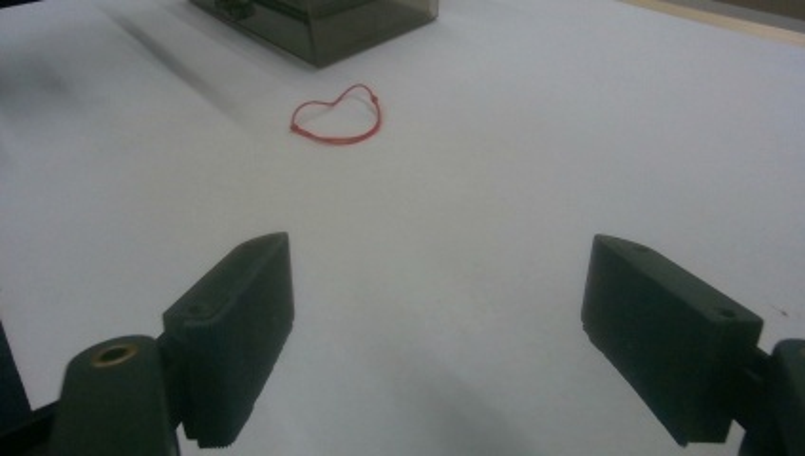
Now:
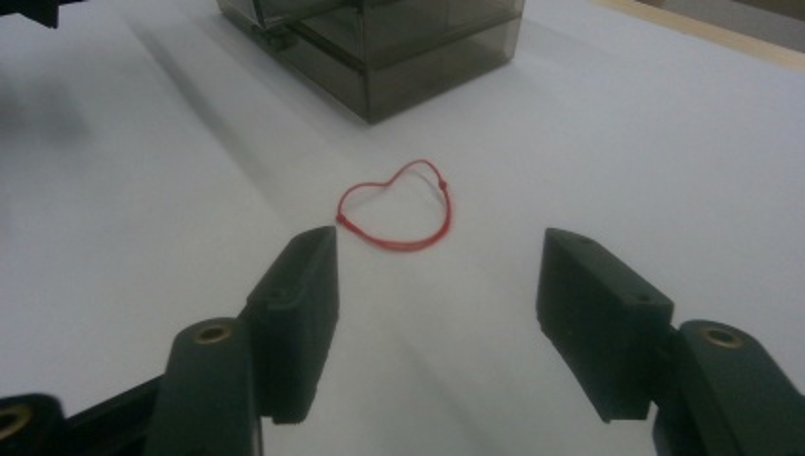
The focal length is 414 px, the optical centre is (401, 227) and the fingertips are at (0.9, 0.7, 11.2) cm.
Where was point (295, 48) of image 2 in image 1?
[253, 17]
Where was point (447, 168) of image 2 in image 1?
[380, 91]
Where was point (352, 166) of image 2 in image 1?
[303, 95]
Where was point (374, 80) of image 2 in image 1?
[317, 28]
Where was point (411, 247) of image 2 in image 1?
[350, 141]
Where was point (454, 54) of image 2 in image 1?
[387, 11]
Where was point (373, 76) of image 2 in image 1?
[315, 25]
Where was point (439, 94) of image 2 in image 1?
[375, 45]
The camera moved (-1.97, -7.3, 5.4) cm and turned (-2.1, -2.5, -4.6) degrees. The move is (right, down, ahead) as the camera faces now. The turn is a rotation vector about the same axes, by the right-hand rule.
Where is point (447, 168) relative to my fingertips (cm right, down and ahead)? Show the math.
Match in image 1: (380, 91)
Lens distortion: small
With the camera's turn undone = (380, 91) rotated by (2.1, 2.5, 4.6) degrees = (410, 74)
Shift in y = 74 - 168 = -94 px
Pixels from centre = 74 - 227 = -153 px
Depth = (focal length · move down - pixels from centre · move ahead) / shift = (414 · (-7.3) - (-153) · 5.4) / (-94) = (-3022.2 - (-826.2)) / (-94) = -2196 / (-94) = 23.4 cm
Right of the camera = (x - centre x) · depth / focal length = (447 - 401) · 23.4 / 414 = 2.6 cm
Down from the camera = (y - centre y) · depth / focal length = (168 - 227) · 23.4 / 414 = -3.3 cm
From the fingertips = (right, down, depth) - fingertips = (2.6, -3.3, 23.4) - (0.9, 0.7, 11.2) = (1.7, -4.0, 12.2) cm
If I closed now, would that point be between the fingertips? no
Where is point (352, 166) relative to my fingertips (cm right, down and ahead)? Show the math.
Match in image 1: (303, 95)
Lens distortion: small
With the camera's turn undone = (303, 95) rotated by (2.1, 2.5, 4.6) degrees = (332, 73)
Shift in y = 73 - 166 = -93 px
Pixels from centre = 73 - 227 = -154 px
Depth = (focal length · move down - pixels from centre · move ahead) / shift = (414 · (-7.3) - (-154) · 5.4) / (-93) = (-3022.2 - (-831.6)) / (-93) = -2190.6 / (-93) = 23.6 cm
Right of the camera = (x - centre x) · depth / focal length = (352 - 401) · 23.6 / 414 = -2.8 cm
Down from the camera = (y - centre y) · depth / focal length = (166 - 227) · 23.6 / 414 = -3.5 cm
From the fingertips = (right, down, depth) - fingertips = (-2.8, -3.5, 23.6) - (0.9, 0.7, 11.2) = (-3.7, -4.2, 12.4) cm
If I closed now, would that point be between the fingertips? no
